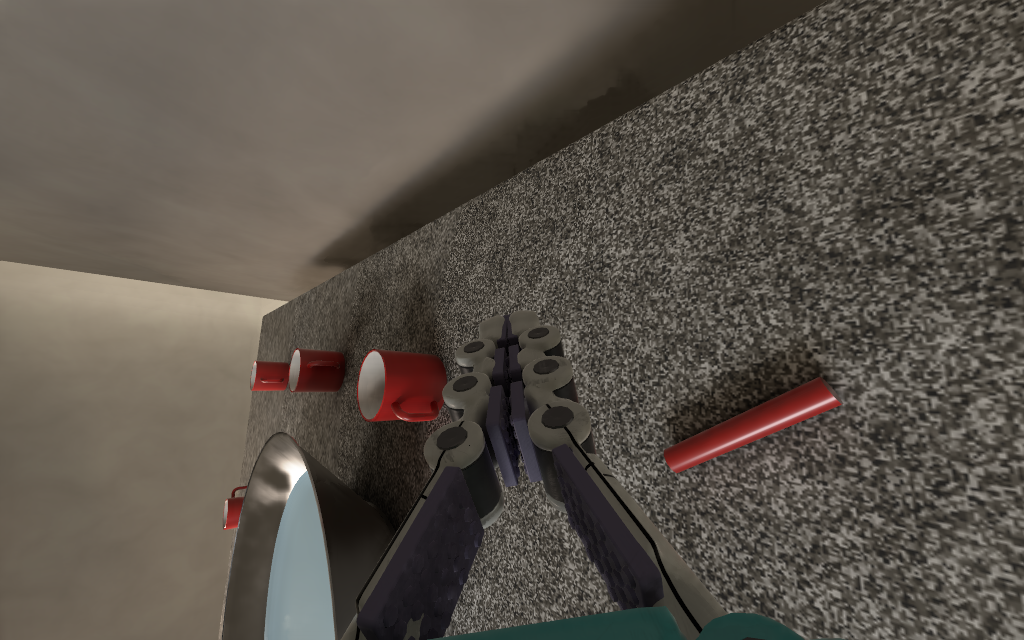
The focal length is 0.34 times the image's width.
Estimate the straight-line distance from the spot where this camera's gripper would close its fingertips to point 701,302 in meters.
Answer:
0.228

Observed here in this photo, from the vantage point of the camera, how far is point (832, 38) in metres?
0.268

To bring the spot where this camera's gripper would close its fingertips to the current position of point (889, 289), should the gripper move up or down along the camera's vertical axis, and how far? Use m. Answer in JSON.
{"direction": "up", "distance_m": 0.033}

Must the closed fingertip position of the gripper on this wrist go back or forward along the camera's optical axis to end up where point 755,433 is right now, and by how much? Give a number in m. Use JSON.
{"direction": "forward", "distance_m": 0.108}

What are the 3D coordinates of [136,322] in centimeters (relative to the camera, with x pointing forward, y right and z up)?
(300.9, -300.1, -2.0)

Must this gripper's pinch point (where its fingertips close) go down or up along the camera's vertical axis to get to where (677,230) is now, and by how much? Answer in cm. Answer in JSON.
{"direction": "up", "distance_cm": 9.4}

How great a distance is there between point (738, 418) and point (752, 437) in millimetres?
14

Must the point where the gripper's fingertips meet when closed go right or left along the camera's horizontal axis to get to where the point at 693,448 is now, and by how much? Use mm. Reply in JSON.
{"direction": "right", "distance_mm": 136}

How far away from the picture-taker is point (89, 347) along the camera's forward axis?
9.278 ft

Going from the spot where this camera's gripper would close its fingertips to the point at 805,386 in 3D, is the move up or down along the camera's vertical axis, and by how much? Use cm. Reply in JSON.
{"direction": "down", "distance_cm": 2.9}

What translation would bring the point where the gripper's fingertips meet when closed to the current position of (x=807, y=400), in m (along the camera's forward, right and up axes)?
(0.088, 0.185, -0.037)

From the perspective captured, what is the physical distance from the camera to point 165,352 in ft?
10.192

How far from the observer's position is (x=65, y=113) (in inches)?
33.77

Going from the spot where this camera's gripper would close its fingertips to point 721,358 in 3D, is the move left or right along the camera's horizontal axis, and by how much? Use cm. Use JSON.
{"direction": "right", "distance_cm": 16.4}

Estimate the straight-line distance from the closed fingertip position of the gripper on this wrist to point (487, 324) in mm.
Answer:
16

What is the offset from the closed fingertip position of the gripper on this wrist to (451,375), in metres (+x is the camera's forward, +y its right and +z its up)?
(0.424, -0.093, -0.071)

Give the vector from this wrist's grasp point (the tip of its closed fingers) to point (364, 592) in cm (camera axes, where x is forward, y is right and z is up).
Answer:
(-8.7, -2.5, -3.1)

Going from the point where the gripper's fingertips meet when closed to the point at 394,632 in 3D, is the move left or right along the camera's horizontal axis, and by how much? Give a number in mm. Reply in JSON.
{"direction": "left", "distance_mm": 20}

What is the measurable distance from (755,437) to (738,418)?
0.015m

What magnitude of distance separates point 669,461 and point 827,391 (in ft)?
0.382
